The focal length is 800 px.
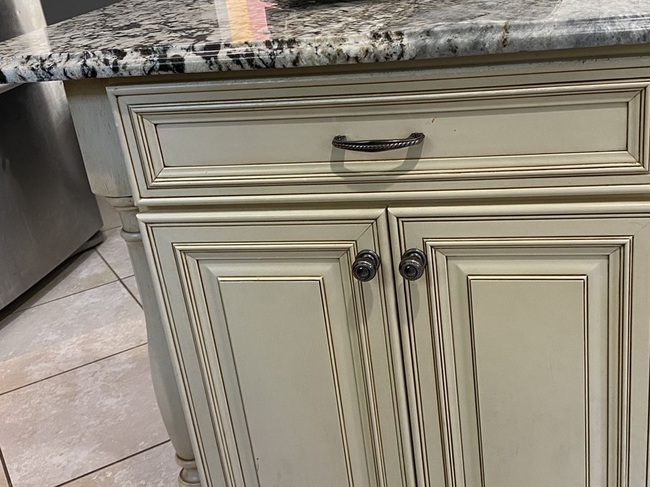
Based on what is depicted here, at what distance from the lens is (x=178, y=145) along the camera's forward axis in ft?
3.45

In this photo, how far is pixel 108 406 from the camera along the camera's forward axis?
2042mm

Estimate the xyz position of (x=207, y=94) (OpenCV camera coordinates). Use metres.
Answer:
(-0.14, -0.18, 1.01)

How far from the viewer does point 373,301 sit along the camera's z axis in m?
1.07

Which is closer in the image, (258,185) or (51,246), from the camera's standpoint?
(258,185)

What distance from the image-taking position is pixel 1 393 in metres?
2.18

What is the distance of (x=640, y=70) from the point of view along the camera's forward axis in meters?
0.86

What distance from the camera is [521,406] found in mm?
1080

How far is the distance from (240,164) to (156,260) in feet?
0.66

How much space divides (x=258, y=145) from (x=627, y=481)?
2.23ft

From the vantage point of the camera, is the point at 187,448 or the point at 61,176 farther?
the point at 61,176

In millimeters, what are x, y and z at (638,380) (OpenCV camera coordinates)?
(410, 179, 1017)

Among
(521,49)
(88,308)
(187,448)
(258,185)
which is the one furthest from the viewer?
(88,308)

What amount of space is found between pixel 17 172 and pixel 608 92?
217cm

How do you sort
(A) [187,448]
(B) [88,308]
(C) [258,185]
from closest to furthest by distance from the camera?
(C) [258,185] < (A) [187,448] < (B) [88,308]

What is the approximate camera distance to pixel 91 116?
3.58 ft

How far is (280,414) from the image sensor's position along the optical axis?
119 centimetres

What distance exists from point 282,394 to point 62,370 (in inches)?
49.5

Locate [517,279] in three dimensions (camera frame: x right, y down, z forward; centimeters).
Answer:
(24, 5, 100)

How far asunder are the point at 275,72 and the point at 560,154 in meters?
0.35

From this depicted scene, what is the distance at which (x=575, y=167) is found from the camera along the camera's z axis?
0.92 meters

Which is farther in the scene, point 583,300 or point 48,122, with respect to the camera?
point 48,122

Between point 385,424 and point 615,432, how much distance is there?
0.32 meters
